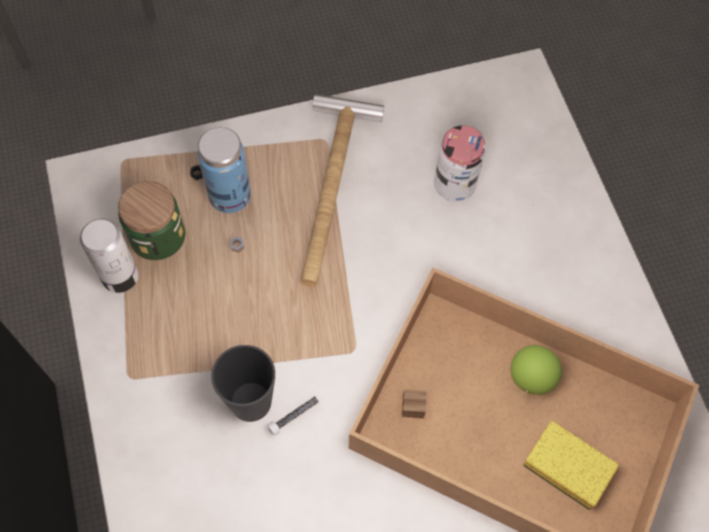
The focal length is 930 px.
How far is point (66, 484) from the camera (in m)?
2.099
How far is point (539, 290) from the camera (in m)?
1.353
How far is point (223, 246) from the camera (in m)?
1.373
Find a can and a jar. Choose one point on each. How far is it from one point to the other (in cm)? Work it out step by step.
Can: at (109, 255), depth ≈ 123.2 cm
Jar: at (151, 220), depth ≈ 127.9 cm
Gap across the image ≈ 6.7 cm
Depth gap = 127.9 - 123.2 = 4.7 cm
Straight-line distance = sqrt(gap across the image^2 + depth gap^2) = sqrt(6.7^2 + 4.7^2) = 8.2 cm
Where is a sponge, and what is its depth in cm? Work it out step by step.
Position in the image: (571, 465)
Edges: (537, 443), (605, 488)
Size in pixels = sqrt((605 - 537)^2 + (488 - 443)^2) = 82 px
Real size ≈ 10.1 cm
Depth = focal length * real size / size in pixels = 930 * 10.1 / 82 = 114.5 cm
